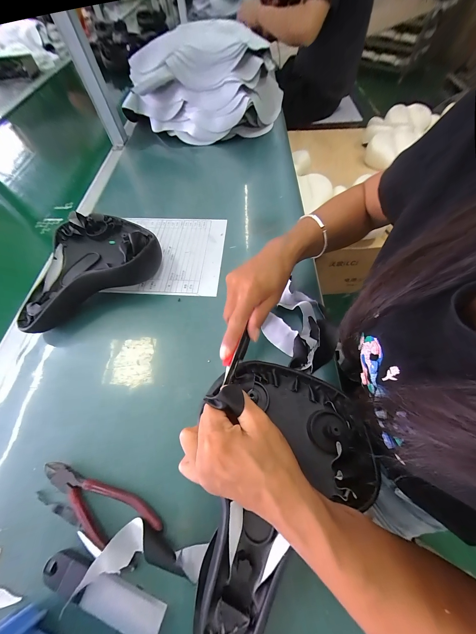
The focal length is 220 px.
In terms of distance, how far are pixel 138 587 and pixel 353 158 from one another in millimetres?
1515

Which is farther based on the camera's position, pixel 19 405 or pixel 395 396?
pixel 19 405

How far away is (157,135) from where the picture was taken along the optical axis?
71.9 centimetres

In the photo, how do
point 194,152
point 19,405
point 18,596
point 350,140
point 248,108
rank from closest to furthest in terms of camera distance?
point 18,596 → point 19,405 → point 248,108 → point 194,152 → point 350,140

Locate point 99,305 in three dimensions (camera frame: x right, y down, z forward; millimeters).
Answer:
(-247, -21, 397)

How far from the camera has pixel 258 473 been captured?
6.36 inches

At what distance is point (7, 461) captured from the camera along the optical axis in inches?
10.90

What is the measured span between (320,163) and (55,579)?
1476mm

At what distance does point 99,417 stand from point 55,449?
0.057 metres

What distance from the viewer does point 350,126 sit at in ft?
3.708

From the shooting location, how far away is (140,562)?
230 mm

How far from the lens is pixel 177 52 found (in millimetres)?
539

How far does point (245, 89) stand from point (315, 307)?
0.651m

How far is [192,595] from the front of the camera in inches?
8.47

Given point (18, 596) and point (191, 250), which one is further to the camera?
point (191, 250)

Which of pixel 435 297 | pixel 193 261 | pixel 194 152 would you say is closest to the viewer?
pixel 435 297

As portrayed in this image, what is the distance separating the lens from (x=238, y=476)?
0.543 ft

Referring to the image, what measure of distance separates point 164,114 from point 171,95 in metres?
0.053

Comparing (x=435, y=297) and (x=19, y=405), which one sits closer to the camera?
(x=435, y=297)

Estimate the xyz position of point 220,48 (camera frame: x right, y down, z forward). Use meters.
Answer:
(-0.041, -0.652, 0.537)

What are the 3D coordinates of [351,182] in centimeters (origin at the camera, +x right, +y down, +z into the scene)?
(57.4, -67.9, 111.9)

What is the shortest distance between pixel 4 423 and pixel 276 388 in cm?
36.6

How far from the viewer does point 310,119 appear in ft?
3.491
